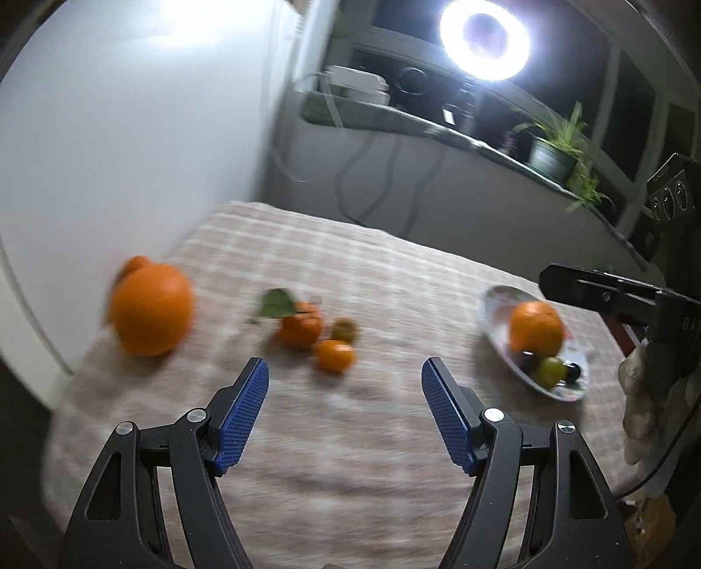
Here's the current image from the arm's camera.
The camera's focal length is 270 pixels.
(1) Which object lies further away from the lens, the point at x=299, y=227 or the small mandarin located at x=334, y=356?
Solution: I'd go with the point at x=299, y=227.
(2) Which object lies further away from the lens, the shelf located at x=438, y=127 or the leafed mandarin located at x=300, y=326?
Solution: I'd go with the shelf.
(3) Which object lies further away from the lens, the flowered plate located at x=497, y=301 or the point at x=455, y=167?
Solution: I'd go with the point at x=455, y=167.
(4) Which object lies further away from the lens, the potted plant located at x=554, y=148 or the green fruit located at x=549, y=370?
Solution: I'd go with the potted plant.
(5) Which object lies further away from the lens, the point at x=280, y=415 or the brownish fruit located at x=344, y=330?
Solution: I'd go with the brownish fruit located at x=344, y=330.
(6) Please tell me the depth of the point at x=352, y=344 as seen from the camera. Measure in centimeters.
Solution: The point at x=352, y=344 sits about 23 centimeters away.
